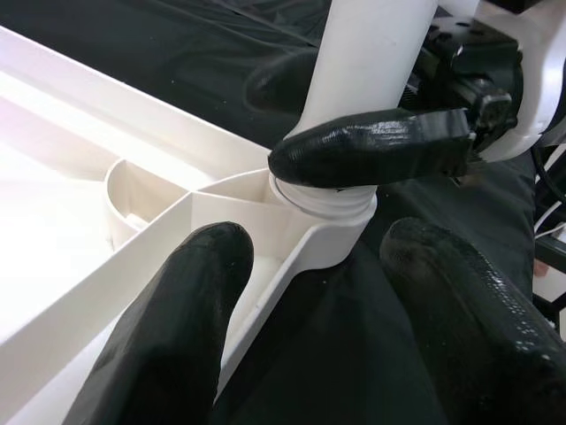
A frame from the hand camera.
**Okay, how far behind pixel column 233, row 232 does pixel column 142, row 99 sit? No need to be exact.**
12 cm

**Okay, how far behind the corner socket at column 328, row 221 does pixel column 64, row 189 sit? No need to be exact.**
3 cm

**Okay, how far behind pixel column 553, row 71 does pixel column 47, row 136 sit? No need to be exact.**
7 cm

